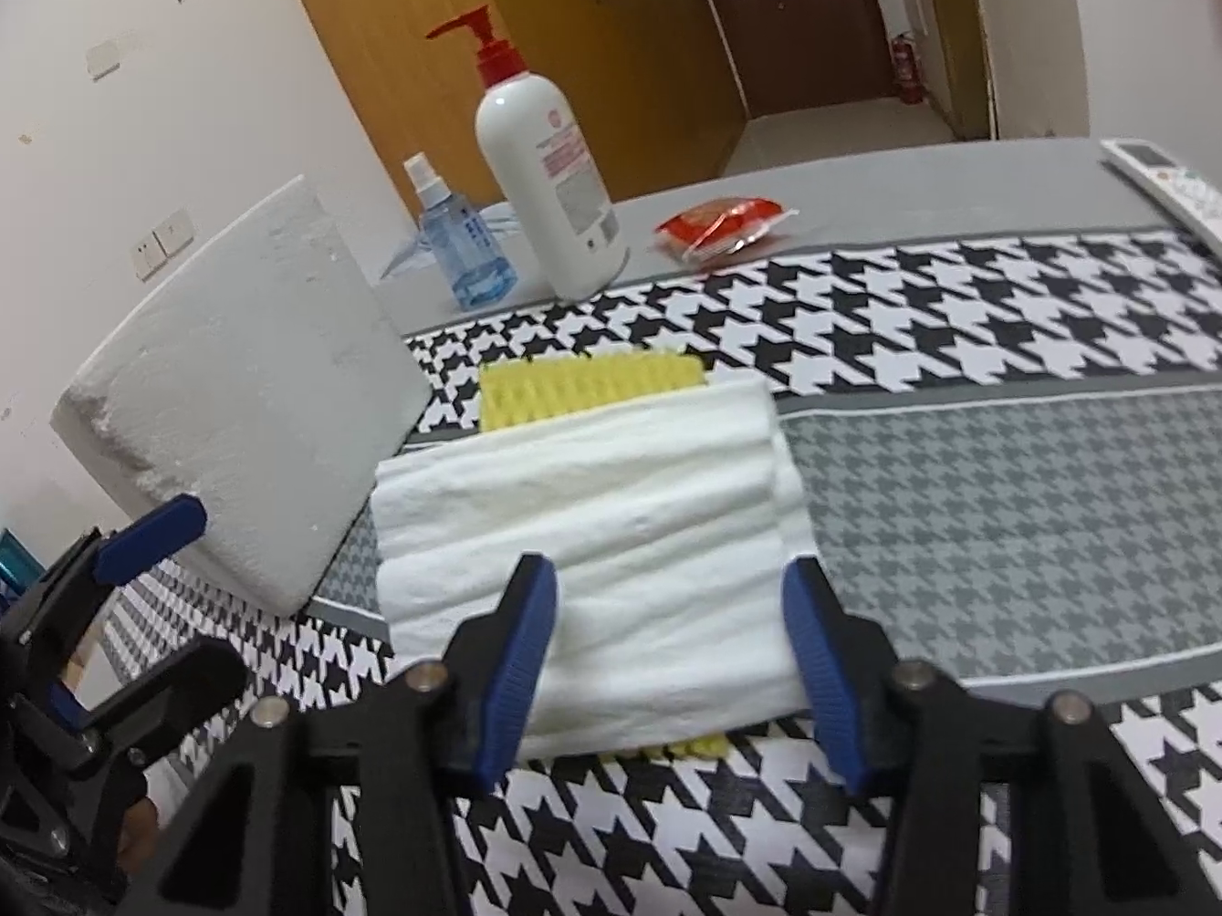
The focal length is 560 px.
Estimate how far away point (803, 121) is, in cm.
301.4
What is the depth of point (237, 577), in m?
0.197
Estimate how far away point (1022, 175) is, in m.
0.297
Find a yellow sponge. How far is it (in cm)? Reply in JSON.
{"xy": [517, 390], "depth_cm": 15.7}
